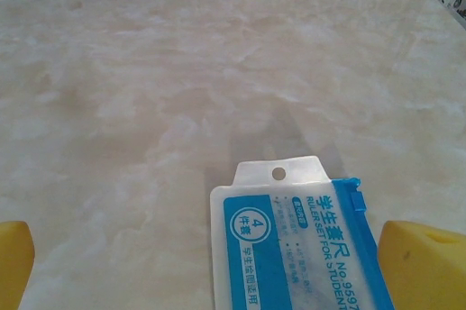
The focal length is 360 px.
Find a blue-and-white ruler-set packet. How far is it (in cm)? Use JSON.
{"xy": [300, 247], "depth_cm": 17.7}
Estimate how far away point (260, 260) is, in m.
0.17
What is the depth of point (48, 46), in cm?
30.3
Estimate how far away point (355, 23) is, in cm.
33.1
